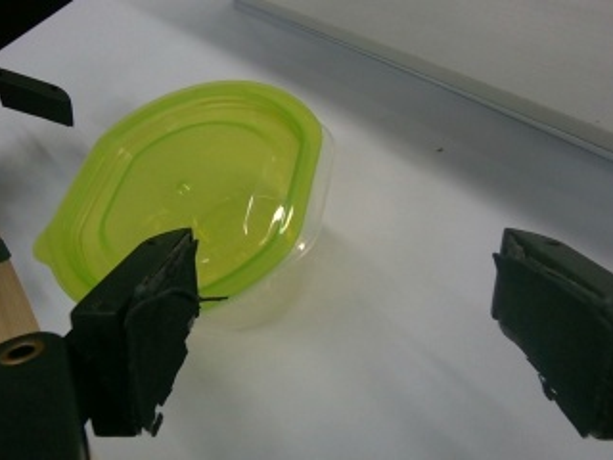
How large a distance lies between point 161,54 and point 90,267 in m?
0.229

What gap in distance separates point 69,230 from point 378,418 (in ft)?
0.444

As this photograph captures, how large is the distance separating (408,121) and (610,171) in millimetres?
93

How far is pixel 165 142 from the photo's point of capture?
0.177 metres

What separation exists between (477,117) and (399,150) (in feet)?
0.139

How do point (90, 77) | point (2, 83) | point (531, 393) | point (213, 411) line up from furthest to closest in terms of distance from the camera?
point (90, 77), point (2, 83), point (213, 411), point (531, 393)

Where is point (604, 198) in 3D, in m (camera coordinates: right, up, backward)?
(0.124, 0.013, -0.171)

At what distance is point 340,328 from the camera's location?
0.575 feet

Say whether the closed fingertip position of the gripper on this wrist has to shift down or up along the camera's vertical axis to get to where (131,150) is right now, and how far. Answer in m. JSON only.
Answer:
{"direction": "up", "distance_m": 0.040}

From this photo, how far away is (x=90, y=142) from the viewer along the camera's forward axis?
0.286 metres

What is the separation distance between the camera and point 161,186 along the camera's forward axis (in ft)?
0.556

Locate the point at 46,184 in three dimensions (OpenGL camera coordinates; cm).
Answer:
(-17.2, 3.0, -27.6)

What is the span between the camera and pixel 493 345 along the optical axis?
0.156 meters

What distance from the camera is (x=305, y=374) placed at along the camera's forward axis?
0.558 feet

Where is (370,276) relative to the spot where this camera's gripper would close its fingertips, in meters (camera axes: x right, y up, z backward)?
(0.019, -0.014, -0.071)

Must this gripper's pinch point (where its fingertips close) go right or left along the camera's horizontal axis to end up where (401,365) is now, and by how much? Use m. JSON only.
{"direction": "right", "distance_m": 0.027}

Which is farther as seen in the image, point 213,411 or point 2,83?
point 2,83

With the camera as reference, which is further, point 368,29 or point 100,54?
point 100,54

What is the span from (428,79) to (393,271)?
11.4 centimetres

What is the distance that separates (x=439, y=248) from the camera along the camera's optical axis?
181mm

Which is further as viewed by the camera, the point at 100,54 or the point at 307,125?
the point at 100,54

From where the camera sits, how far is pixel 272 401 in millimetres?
168

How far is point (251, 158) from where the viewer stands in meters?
0.163

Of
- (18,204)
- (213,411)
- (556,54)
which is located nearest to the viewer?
(213,411)

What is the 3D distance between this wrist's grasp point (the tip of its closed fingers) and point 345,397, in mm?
77

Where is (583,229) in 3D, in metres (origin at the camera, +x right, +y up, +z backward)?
(0.113, 0.000, -0.167)

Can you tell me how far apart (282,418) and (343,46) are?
0.716ft
